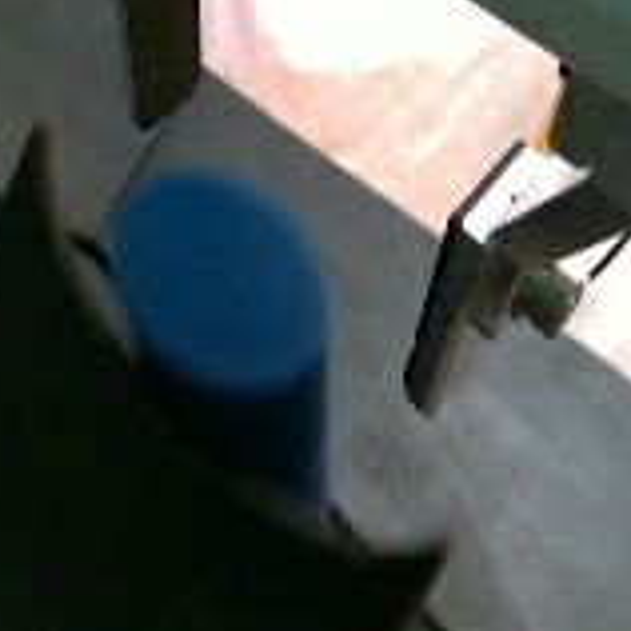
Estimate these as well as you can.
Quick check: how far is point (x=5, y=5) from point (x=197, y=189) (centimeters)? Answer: approximately 33.6cm
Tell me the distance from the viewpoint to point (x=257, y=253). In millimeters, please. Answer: approximately 126mm
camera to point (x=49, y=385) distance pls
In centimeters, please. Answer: approximately 13.2cm
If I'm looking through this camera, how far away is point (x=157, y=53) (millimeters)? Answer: approximately 144mm
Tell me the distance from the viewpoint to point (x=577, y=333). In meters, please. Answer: approximately 0.528m
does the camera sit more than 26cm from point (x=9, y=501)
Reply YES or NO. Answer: NO
